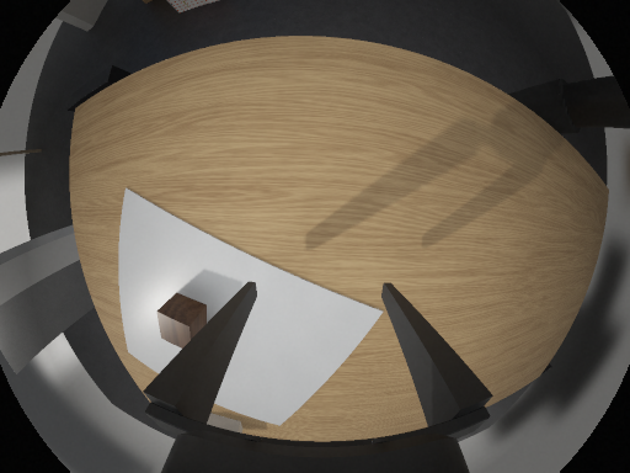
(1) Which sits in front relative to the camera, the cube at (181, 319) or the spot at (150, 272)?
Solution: the cube at (181, 319)
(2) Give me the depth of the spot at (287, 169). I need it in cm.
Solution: 15.9 centimetres
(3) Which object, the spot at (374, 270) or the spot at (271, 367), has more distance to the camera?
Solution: the spot at (271, 367)
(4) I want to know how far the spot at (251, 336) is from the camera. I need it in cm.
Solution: 20.1 centimetres
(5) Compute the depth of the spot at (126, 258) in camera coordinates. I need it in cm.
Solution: 18.0 centimetres
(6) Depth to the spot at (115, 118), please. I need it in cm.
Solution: 13.8 centimetres
